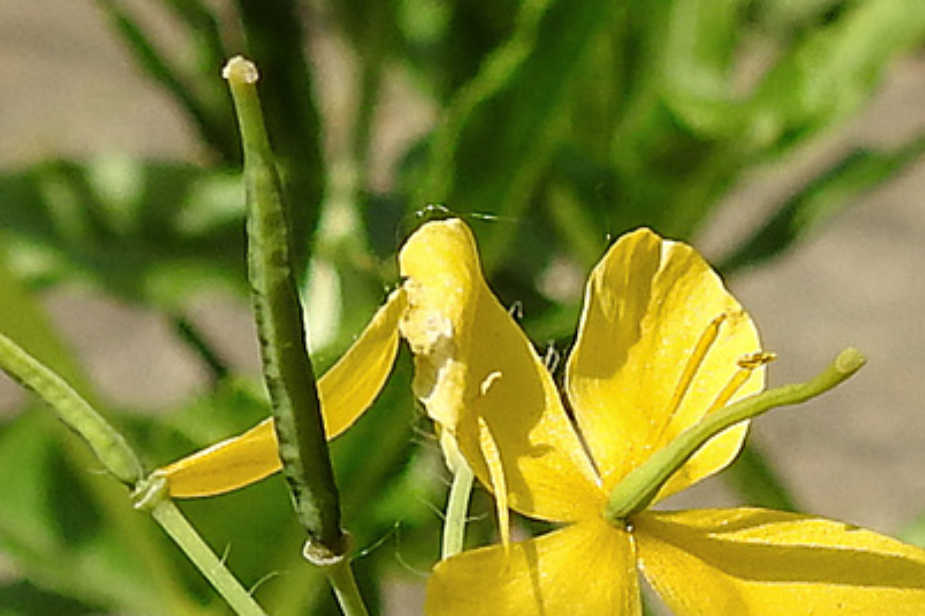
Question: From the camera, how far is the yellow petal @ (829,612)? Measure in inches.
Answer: About 4 inches

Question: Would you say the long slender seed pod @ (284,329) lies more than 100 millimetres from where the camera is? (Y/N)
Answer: N

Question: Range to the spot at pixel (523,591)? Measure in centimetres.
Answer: About 9 centimetres

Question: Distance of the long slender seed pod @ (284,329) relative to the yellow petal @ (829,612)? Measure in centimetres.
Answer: About 2 centimetres

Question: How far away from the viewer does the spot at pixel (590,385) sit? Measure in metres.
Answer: About 0.10 metres

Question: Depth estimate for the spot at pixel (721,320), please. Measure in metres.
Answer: About 0.10 metres

